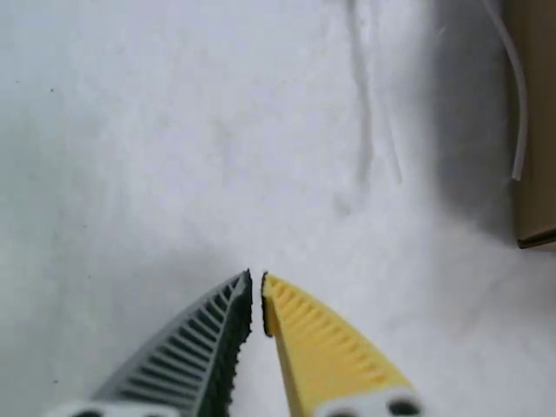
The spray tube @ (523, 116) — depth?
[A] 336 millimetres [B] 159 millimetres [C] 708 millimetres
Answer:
B
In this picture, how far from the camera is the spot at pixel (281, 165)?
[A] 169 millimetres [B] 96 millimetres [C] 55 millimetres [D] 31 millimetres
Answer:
A
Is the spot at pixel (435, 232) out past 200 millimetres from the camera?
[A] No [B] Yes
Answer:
A
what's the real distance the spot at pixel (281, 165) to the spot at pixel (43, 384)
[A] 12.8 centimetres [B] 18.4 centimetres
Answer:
A
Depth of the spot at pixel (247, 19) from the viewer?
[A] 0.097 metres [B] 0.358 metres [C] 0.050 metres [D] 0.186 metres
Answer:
D
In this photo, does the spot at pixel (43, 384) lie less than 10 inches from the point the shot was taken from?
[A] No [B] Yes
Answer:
B
